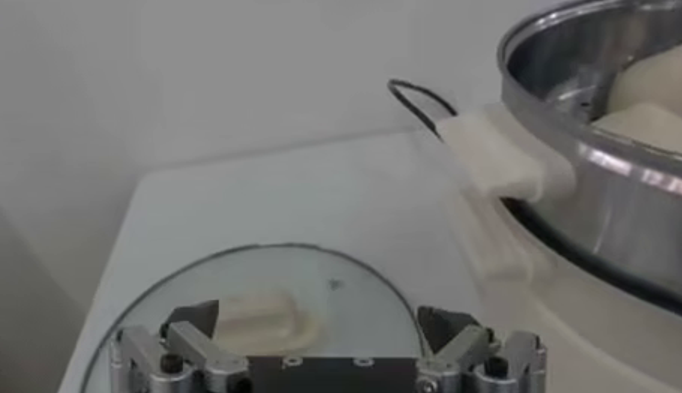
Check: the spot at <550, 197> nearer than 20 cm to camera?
No
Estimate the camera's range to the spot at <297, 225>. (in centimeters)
About 53.2 cm.
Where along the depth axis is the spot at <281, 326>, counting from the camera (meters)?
Depth: 0.371 m.
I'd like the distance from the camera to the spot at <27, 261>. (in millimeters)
Estimated at 707 mm.
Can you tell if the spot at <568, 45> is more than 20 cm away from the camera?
Yes
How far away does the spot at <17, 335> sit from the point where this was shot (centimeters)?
About 78.1 cm.
